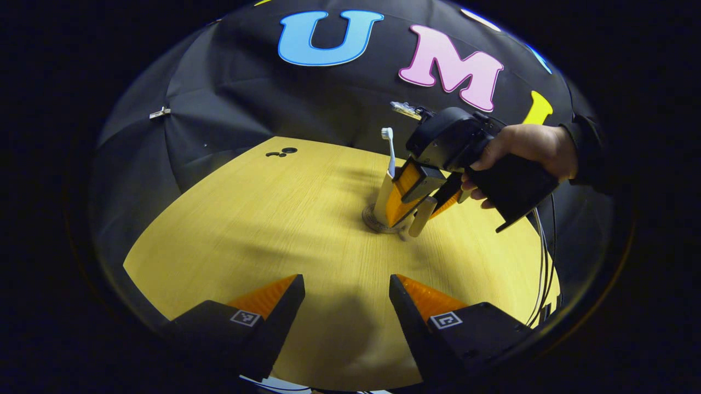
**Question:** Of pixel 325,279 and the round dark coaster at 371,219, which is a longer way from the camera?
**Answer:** The round dark coaster at 371,219

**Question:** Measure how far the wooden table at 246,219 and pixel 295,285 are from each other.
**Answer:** 21.4 centimeters

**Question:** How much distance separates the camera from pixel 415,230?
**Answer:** 25.9 centimeters

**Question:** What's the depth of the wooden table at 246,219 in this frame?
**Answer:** 27.9 centimeters

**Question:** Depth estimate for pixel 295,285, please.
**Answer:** 12.5 centimeters

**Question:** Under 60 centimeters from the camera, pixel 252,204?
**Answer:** Yes

